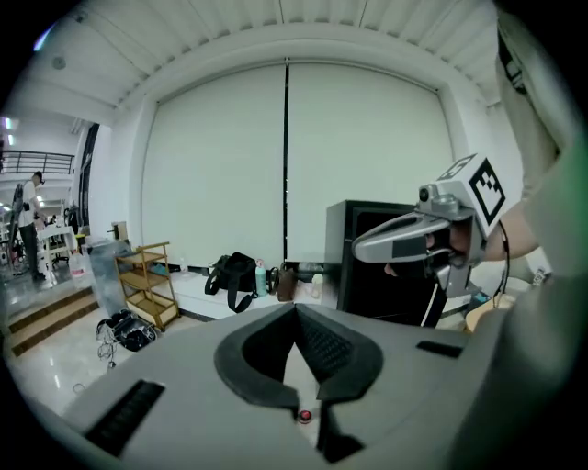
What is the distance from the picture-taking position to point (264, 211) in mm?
1116

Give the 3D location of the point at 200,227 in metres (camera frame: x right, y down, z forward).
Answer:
(-0.878, -0.073, 1.170)

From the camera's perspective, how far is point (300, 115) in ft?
3.108

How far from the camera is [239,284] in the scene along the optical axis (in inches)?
39.96

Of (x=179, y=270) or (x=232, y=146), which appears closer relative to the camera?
(x=232, y=146)

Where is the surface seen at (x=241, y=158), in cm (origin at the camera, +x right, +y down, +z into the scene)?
(-44.6, -65.6, 105.5)

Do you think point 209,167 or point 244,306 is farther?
point 209,167

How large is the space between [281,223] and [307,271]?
487mm

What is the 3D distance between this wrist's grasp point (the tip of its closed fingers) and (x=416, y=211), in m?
0.193

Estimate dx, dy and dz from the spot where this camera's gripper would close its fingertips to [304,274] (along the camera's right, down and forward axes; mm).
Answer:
(93, 314, 1123)

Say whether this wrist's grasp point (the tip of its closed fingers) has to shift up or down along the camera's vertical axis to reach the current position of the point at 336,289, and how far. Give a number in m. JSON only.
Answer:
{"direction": "down", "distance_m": 0.127}

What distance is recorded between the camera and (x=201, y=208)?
1.142 meters

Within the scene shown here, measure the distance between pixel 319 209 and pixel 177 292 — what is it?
5.097ft

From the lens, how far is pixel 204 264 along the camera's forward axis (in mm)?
1229

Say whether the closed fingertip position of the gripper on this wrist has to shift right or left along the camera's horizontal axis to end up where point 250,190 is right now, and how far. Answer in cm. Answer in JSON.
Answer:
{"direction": "left", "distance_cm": 36.6}

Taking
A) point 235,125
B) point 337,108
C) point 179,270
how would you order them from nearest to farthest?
point 337,108
point 235,125
point 179,270

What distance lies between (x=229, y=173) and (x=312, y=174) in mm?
711

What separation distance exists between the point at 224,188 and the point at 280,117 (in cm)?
78.6

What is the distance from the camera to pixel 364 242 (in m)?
0.132

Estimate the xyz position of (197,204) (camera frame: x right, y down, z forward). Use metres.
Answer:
(-0.897, -0.289, 1.138)

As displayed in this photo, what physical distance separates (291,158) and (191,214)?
106.2 centimetres

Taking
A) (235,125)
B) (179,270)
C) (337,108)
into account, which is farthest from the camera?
(179,270)

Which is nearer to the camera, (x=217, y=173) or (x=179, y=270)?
(x=217, y=173)

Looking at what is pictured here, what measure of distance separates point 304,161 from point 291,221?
494 mm

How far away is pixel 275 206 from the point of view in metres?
1.105

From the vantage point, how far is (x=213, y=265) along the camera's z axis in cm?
114.9

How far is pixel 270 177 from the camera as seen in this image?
1070 millimetres
